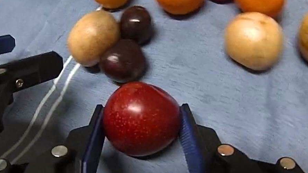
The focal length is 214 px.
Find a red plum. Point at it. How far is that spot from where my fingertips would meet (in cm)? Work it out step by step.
Where the fingertips would meet: at (145, 115), depth ≈ 12.9 cm
Red plum: at (141, 118), depth ≈ 9.7 cm
Ahead = object depth - fingertip depth = 9.7 - 12.9 = -3.2 cm
Right of the fingertips ≈ -0.2 cm
Down from the fingertips ≈ -0.7 cm
Total distance = √(ahead² + right² + down²) = √((-3.2)² + (-0.2)² + (-0.7)²) = 3.3 cm
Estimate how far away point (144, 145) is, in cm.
9.8
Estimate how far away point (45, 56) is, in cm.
12.7
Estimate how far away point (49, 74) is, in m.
0.131
